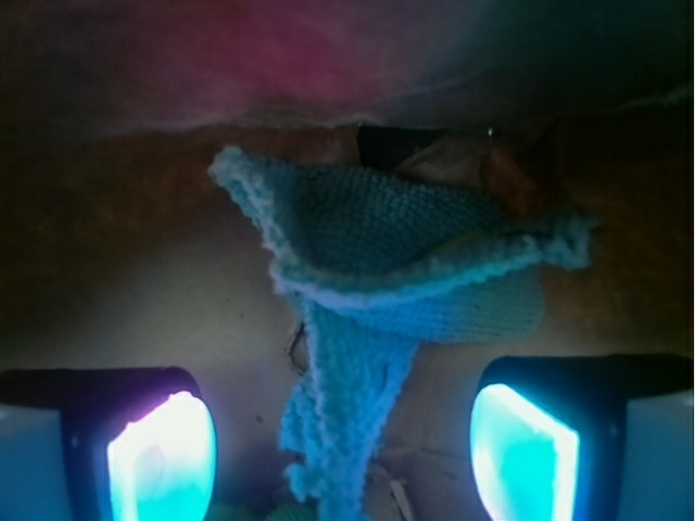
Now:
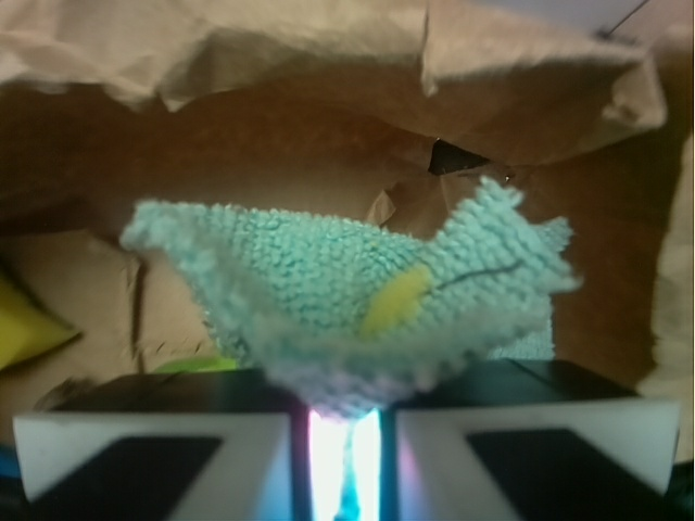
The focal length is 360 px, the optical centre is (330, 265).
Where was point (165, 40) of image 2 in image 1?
out of view
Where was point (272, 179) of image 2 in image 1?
[133, 275]
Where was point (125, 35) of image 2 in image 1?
out of view
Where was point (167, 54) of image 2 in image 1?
out of view
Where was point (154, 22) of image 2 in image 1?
out of view
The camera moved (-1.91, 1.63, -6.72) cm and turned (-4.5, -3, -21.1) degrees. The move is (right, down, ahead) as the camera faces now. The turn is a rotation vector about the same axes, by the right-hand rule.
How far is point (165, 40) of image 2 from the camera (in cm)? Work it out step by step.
In image 1: out of view, so can't triangulate
Estimated depth ≈ 6.4 cm
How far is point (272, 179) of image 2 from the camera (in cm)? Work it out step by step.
In image 1: (133, 275)
Lens distortion: small
Corrected for the turn = (133, 275) rotated by (4.5, 3, 21.1) degrees = (169, 180)
Parallax in x = 169 − 272 = -103 px
Pixels from centre = 169 − 330 = -161 px
Depth = (focal length × move right − pixels from centre × move ahead) / parallax = (360 × (-1.91) − (-161) × (-6.72)) / (-103) = (-687.6 − 1081.92) / (-103) = -1769.52 / (-103) = 17.2 cm
